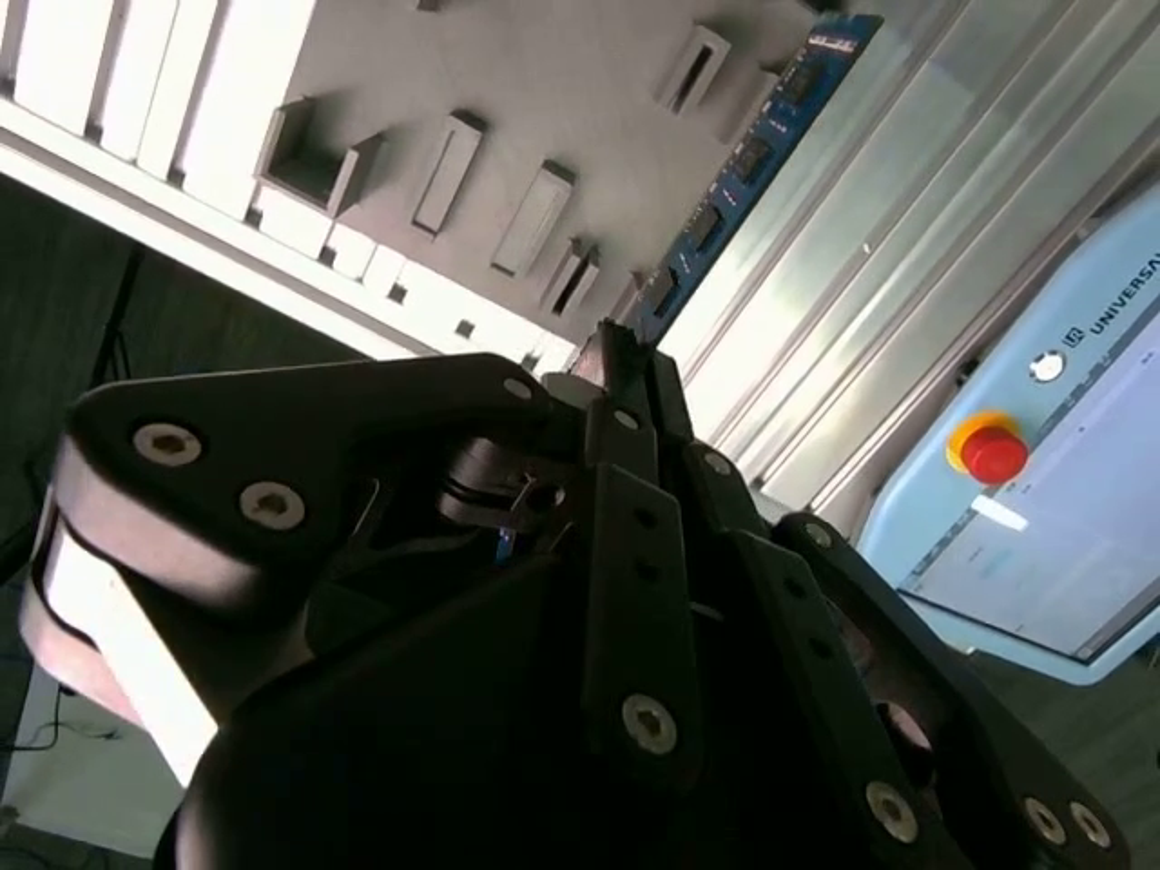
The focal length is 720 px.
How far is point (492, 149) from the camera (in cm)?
33.7
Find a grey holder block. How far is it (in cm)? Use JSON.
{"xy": [702, 55], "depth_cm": 30.0}
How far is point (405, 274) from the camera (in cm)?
37.6
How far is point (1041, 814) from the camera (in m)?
0.083
